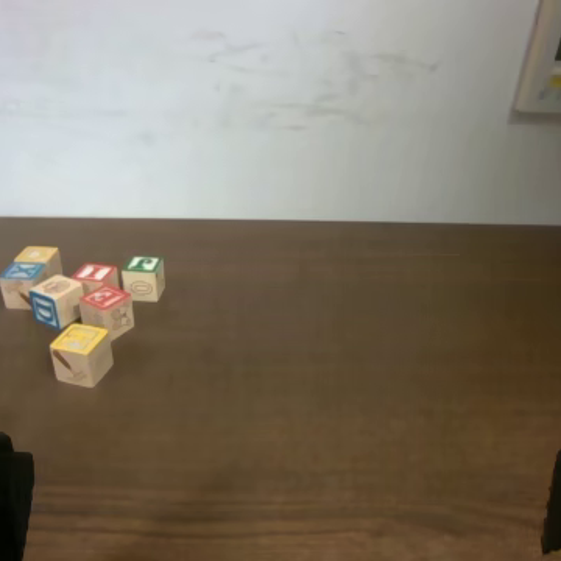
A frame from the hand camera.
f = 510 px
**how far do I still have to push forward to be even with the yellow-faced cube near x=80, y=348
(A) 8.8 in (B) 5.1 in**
A

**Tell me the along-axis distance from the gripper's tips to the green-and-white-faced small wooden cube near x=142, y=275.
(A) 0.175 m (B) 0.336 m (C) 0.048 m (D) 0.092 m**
B

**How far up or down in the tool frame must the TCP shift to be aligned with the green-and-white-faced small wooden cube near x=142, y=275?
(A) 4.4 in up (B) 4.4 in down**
B

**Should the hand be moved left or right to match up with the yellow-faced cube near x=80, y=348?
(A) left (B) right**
A

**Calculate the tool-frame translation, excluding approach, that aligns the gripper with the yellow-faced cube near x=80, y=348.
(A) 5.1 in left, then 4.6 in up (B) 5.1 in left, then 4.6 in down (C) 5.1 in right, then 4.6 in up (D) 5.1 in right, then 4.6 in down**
B

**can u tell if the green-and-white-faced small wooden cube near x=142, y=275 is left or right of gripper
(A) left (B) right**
A

